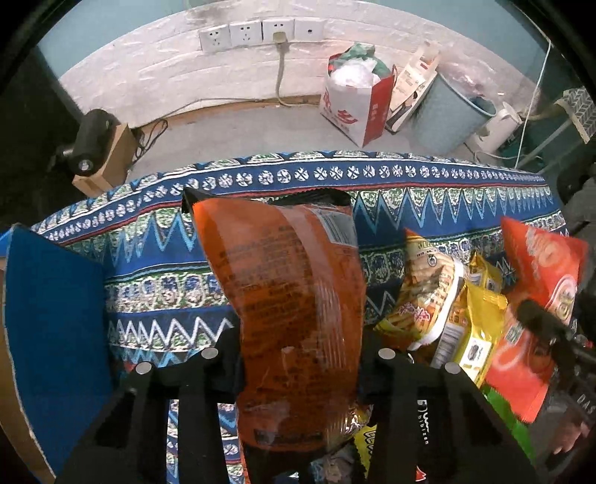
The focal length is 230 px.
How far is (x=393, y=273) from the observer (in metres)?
0.176

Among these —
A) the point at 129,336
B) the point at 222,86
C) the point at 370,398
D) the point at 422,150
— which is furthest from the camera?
the point at 422,150

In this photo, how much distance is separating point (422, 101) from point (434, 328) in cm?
76.8

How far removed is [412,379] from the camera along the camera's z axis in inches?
2.38

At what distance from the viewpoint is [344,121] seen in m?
0.562

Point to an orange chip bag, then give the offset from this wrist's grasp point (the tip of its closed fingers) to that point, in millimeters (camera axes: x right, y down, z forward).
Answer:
(291,297), offset (-2, -18, -48)

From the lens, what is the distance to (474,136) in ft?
2.277

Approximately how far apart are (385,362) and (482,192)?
23.7 cm

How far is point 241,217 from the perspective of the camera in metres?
0.091

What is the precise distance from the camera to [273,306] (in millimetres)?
82

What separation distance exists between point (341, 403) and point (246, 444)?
0.044 m

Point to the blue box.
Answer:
(55,316)

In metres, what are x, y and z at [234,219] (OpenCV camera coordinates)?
(-0.025, -0.013, 0.091)

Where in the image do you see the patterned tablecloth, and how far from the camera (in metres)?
(409, 186), 0.180 metres

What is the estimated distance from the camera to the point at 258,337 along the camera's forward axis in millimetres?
80

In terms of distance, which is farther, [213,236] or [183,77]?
[183,77]

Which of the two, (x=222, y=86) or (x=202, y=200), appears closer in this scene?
(x=202, y=200)

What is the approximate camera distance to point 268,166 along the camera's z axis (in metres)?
0.169

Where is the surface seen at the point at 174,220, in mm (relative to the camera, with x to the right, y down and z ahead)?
(-91, -23, 154)

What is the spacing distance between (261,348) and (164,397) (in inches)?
1.71
